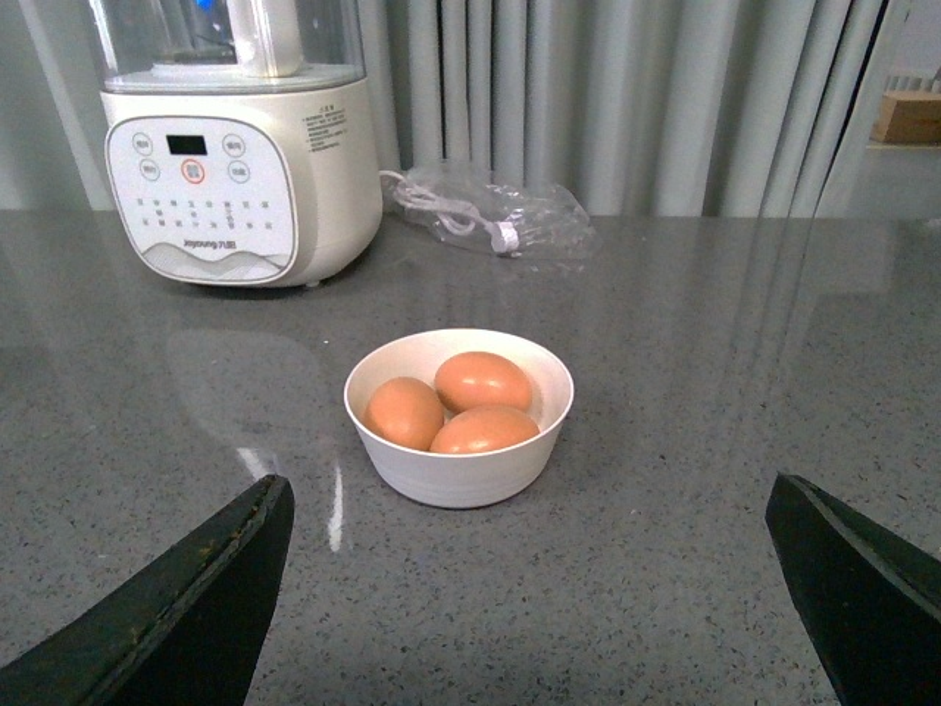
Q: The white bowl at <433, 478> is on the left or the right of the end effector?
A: left
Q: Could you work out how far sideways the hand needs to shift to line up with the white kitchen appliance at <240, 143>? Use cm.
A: 18.0 cm to the left
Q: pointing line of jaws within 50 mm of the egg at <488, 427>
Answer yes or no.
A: no
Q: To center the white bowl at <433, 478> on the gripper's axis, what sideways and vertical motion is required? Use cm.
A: 2.7 cm to the left, then 11.5 cm down
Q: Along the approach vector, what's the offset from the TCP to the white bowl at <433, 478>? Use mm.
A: around 133 mm
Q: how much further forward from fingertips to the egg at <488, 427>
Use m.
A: around 0.151 m
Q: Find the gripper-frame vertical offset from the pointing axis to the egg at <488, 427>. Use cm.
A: 9.8 cm down
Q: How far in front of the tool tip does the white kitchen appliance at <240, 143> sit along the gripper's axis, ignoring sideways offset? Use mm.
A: around 375 mm
